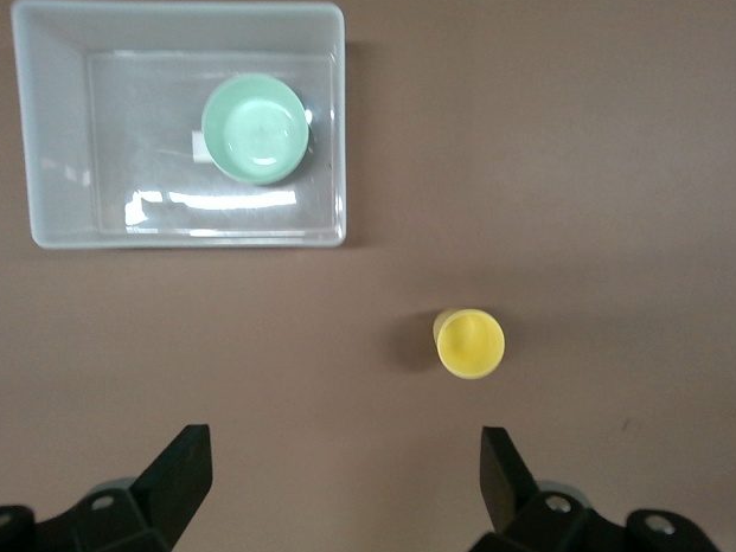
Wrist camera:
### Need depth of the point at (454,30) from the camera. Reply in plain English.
It's 56.2 cm away.

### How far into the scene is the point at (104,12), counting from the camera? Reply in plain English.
Maybe 46.3 cm.

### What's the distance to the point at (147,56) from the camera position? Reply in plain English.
55.1 cm or so.

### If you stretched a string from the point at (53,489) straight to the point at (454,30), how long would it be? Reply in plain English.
I get 77.7 cm.

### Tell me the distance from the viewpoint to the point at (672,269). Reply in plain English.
The point at (672,269) sits about 60.1 cm away.

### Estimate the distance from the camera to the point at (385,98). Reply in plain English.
I'd estimate 56.7 cm.

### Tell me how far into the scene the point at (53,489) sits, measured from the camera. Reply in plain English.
That's 59.6 cm.

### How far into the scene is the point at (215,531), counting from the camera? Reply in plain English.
It's roughly 61.0 cm from the lens.

